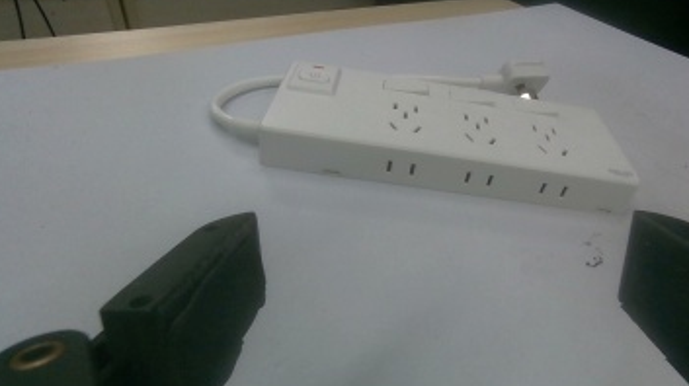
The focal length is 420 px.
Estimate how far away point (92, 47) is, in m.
0.337
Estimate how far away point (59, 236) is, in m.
0.174
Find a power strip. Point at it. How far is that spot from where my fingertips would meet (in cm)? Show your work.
Where the fingertips would meet: pixel (438, 229), depth ~ 11.2 cm
Power strip: pixel (367, 125), depth ~ 23.5 cm
Ahead = object depth - fingertip depth = 23.5 - 11.2 = 12.3 cm
Right of the fingertips ~ -2.8 cm
Down from the fingertips ~ -5.0 cm
Total distance = sqrt(ahead**2 + right**2 + down**2) = sqrt(12.3**2 + (-2.8)**2 + (-5.0)**2) = 13.6 cm
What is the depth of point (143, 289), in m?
0.062
